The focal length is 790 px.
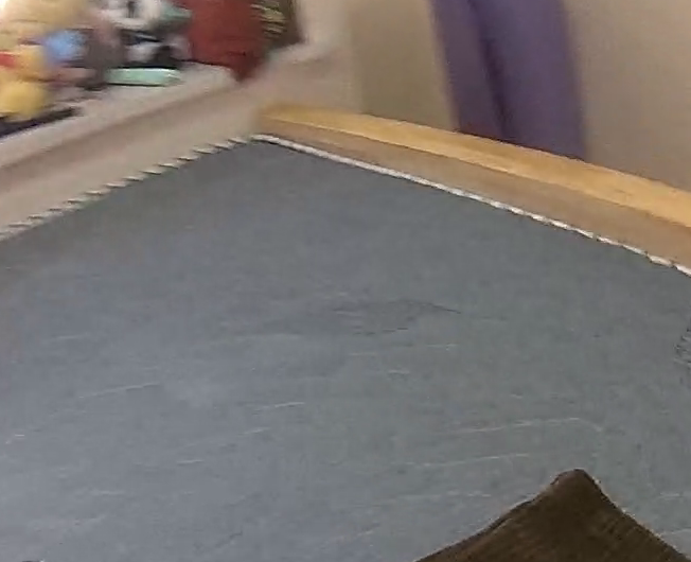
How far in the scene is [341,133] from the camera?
1.14 m

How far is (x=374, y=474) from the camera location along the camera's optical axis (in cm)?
52.1

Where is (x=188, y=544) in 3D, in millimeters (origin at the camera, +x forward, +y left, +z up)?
(485, 99, -169)

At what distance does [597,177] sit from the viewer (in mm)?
812

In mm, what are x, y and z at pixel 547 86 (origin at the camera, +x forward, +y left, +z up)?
(1108, -299, 283)

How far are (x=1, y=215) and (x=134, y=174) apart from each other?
223mm

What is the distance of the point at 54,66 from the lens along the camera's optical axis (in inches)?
49.47

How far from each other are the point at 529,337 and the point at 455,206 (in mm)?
315

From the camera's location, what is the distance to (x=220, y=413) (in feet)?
2.06

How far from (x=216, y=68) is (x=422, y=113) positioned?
0.39 metres

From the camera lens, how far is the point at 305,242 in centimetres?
91.1

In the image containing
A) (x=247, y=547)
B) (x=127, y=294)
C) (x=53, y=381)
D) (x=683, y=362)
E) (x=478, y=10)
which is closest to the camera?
(x=247, y=547)

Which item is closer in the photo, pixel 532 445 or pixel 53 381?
pixel 532 445

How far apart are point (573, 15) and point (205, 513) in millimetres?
948

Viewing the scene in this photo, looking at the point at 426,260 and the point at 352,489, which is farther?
the point at 426,260

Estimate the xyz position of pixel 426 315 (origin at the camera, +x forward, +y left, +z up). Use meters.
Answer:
(0.705, -0.072, -0.029)

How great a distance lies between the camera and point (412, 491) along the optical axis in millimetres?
495

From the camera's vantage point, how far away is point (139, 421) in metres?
0.64

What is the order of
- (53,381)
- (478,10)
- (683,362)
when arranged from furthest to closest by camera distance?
(478,10), (53,381), (683,362)

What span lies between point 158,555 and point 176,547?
1.3 cm

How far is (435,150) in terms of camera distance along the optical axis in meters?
0.98

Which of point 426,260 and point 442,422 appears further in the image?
point 426,260

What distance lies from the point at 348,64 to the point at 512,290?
0.78 m
